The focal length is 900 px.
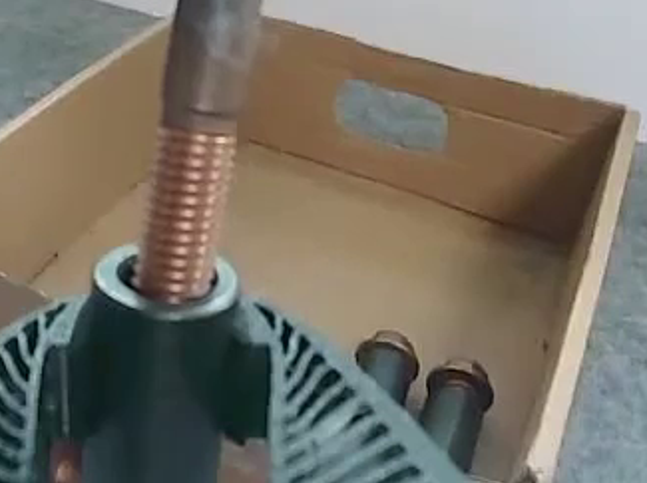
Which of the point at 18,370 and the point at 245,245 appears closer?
the point at 18,370

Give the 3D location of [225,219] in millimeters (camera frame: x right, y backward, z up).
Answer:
(-39, -365, 9)

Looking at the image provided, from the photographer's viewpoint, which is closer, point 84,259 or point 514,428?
point 514,428

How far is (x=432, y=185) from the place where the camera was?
15.07 inches

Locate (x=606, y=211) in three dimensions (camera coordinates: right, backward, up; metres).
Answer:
(0.086, -0.285, 0.010)

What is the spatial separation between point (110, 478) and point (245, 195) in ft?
0.858

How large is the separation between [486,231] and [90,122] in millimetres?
165

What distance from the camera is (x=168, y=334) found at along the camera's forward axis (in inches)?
4.42

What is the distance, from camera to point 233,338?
0.390 feet

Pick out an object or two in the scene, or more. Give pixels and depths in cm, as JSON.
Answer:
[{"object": "black sleeve", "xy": [152, 400], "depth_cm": 11.6}, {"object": "box", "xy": [588, 273], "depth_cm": 25.8}]

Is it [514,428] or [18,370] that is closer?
[18,370]

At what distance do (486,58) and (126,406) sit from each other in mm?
361

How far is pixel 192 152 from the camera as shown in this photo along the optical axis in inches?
4.12

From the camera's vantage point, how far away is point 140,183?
0.372 m

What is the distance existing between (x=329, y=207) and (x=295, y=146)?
1.53 inches

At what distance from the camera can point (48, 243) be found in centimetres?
31.9

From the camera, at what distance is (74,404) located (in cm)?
11.7

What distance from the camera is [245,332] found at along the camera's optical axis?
119mm
